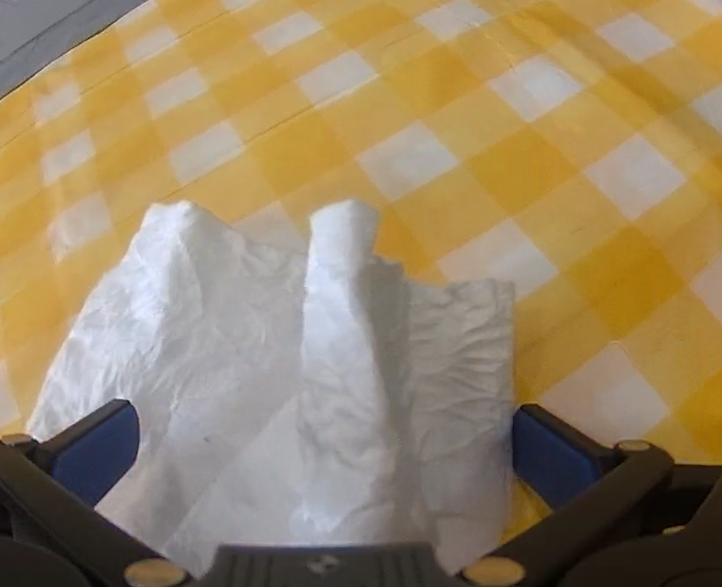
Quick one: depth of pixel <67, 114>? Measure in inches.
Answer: About 10.6 in
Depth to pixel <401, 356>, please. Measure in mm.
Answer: About 125 mm
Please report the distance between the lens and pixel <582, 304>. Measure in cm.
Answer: About 16.8 cm
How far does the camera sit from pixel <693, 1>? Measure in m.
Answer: About 0.222 m
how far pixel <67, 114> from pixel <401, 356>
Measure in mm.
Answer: About 244 mm
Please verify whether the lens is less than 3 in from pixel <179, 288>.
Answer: No
